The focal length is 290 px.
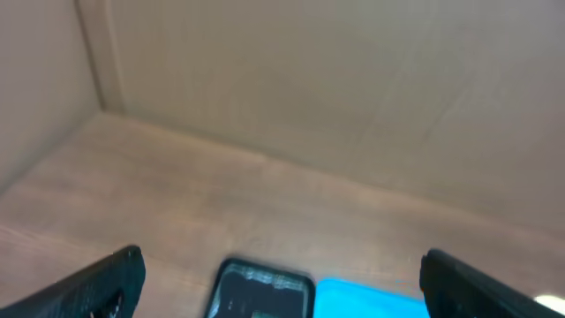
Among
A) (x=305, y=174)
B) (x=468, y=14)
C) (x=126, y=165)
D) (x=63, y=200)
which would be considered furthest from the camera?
(x=305, y=174)

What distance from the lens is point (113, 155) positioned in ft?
2.33

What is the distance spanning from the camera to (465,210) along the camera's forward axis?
2.720 feet

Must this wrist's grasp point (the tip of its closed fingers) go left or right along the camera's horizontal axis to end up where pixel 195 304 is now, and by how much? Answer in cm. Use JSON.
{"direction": "left", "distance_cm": 15.9}

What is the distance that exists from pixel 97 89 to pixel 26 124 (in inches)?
8.42

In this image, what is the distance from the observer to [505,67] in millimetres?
558

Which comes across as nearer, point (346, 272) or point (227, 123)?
point (346, 272)

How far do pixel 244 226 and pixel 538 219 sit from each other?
83.4cm

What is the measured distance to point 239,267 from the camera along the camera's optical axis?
1.881 feet

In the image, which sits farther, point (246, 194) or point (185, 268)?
point (246, 194)

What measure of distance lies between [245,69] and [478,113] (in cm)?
53.4

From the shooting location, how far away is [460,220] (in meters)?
0.80

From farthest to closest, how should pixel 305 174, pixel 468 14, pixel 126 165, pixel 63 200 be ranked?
pixel 305 174
pixel 126 165
pixel 63 200
pixel 468 14

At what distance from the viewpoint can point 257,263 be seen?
23.14 inches

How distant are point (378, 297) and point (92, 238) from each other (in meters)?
0.58

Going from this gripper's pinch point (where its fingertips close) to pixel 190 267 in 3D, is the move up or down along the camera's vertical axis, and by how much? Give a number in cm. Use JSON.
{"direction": "down", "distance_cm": 17.6}

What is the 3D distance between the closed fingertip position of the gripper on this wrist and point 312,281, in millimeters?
543

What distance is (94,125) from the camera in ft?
2.51

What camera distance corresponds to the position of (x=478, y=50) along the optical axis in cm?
54.7

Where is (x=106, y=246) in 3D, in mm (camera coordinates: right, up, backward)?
(-346, -168, -554)

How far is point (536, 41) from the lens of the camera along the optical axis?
51.8cm

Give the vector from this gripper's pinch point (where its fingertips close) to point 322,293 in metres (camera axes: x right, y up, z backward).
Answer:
(0.078, -0.234, -0.477)

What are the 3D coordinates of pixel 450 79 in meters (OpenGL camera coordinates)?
(0.348, 0.167, -0.594)

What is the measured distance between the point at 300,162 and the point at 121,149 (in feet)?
1.56

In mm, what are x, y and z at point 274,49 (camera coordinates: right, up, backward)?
(-20, 240, -621)

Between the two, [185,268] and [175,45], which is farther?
[175,45]

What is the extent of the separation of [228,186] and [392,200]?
45.0cm
